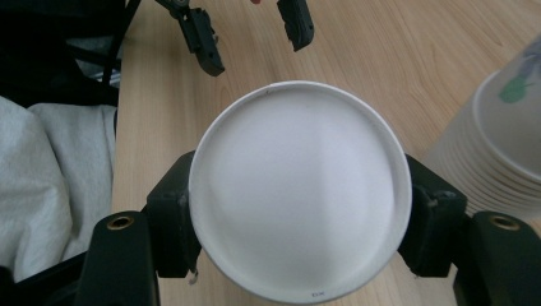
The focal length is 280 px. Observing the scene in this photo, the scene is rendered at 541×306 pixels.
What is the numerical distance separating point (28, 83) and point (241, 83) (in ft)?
0.88

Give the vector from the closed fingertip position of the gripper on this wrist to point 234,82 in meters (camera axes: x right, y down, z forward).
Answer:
(-0.048, -0.084, 0.194)

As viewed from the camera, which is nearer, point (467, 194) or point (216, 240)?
point (216, 240)

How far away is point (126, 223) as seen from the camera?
68 millimetres

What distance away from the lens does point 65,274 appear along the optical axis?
24.0 cm

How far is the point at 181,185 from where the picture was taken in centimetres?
7.4

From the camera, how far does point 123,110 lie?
1.031 ft

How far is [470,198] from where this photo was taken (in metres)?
0.16

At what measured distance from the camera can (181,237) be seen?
71 mm

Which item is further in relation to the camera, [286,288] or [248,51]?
[248,51]

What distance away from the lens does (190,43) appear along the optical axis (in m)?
0.18

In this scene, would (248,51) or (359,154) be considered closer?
(359,154)

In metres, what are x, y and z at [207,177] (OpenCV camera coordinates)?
(-0.017, 0.007, 0.077)

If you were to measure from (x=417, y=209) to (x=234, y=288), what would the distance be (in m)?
0.18

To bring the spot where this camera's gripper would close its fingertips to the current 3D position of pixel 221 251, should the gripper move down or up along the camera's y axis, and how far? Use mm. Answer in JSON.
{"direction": "down", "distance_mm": 20}

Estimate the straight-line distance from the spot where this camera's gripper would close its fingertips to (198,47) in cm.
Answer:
11.1

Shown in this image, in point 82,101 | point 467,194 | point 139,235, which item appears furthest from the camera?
point 82,101

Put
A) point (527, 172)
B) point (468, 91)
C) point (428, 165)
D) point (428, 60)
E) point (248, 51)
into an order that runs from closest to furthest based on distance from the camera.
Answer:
point (527, 172), point (428, 165), point (468, 91), point (428, 60), point (248, 51)

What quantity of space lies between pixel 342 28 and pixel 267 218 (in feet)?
0.99

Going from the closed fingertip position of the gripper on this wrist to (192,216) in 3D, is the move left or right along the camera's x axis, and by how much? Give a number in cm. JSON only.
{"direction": "left", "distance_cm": 3.0}

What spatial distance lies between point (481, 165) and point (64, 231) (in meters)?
0.32

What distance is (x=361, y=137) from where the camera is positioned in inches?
2.98

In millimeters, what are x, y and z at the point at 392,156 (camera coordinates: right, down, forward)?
(33, 1, 74)

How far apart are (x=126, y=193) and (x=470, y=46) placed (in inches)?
14.66

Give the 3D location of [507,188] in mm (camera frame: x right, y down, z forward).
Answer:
(118, 18, 137)

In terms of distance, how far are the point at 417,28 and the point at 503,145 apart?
22.8 cm

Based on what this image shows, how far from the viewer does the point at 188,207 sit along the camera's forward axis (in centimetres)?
7.4
